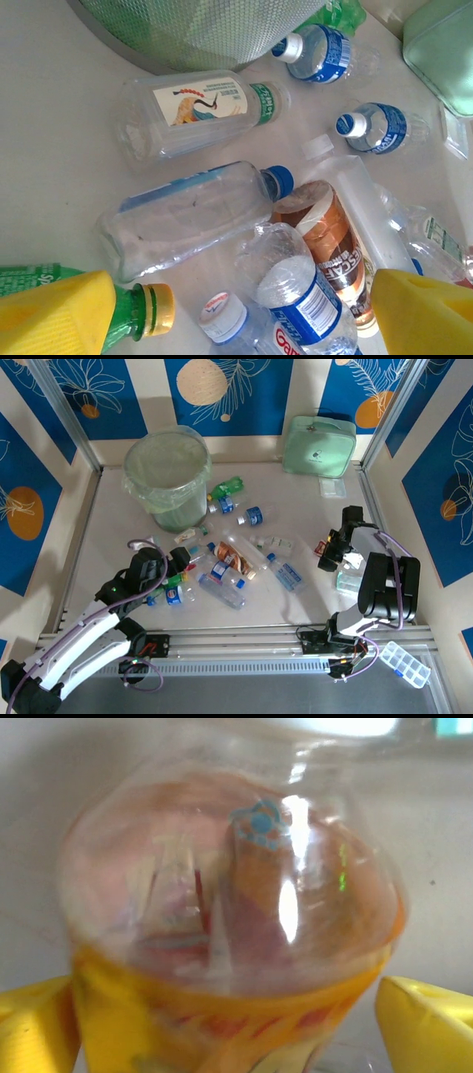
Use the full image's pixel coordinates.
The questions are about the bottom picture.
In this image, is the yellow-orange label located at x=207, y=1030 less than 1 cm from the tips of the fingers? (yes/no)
no
